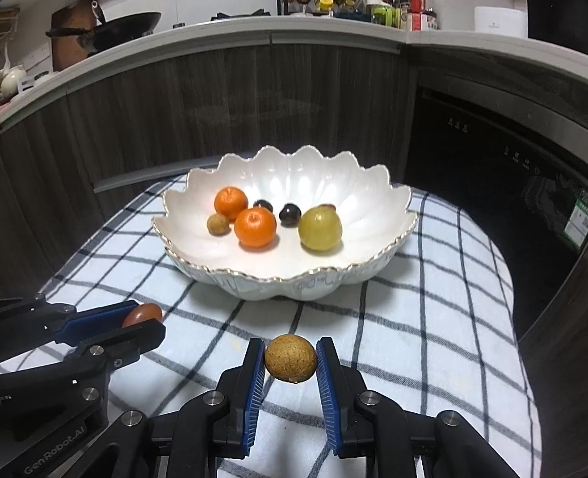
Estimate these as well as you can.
Quick one: the spot at pixel x=412, y=291 nearer the lens than the spot at pixel x=88, y=437?
[A] Yes
[B] No
[B] No
Quick one: the spot at pixel x=236, y=183 nearer the lens than the spot at pixel x=205, y=68?
[A] No
[B] Yes
[B] Yes
Quick one: the spot at pixel x=91, y=140 nearer the lens than the spot at pixel x=230, y=290?
[A] No
[B] Yes
[A] No
What depth does the camera see the spot at pixel x=249, y=90 at?
[A] 111 millimetres
[B] 649 millimetres
[C] 200 millimetres
[D] 361 millimetres
[B] 649 millimetres
